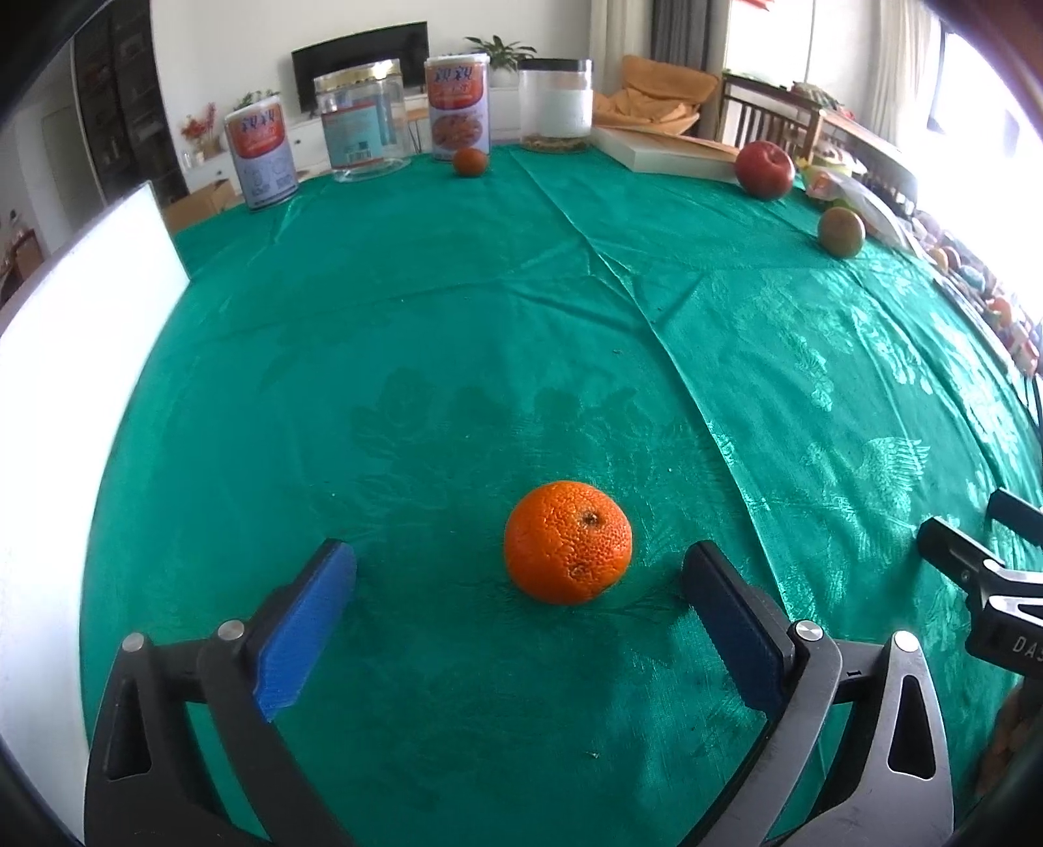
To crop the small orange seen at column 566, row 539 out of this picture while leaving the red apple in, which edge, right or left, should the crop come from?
left
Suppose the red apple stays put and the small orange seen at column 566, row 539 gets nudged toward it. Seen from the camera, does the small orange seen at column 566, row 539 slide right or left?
right
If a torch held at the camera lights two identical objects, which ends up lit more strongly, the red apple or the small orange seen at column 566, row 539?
the small orange
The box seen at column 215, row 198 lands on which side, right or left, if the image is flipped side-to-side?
right
